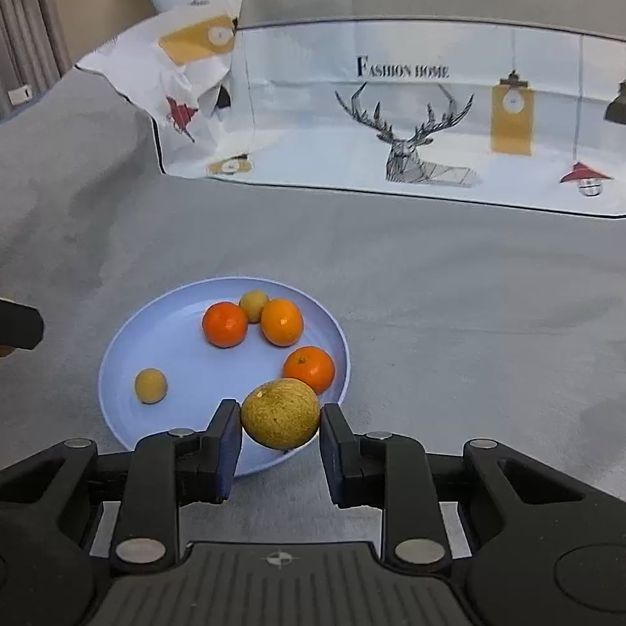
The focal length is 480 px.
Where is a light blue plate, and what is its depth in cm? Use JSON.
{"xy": [160, 336], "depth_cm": 40.2}
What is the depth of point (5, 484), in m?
0.072
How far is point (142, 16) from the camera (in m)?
0.813
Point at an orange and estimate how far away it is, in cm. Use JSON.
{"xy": [308, 364], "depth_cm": 34.1}
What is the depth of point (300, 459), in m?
0.316
